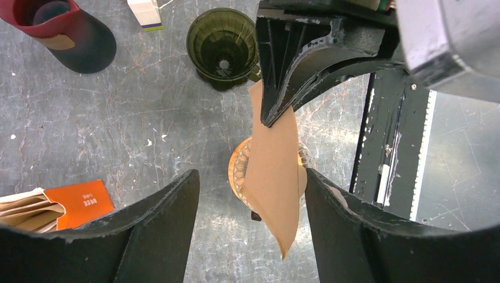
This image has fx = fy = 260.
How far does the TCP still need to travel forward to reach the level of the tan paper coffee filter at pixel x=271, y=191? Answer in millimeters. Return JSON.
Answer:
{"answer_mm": 13}
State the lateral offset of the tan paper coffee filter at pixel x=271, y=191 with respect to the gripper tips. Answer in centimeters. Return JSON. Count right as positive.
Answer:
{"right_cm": 1.5}
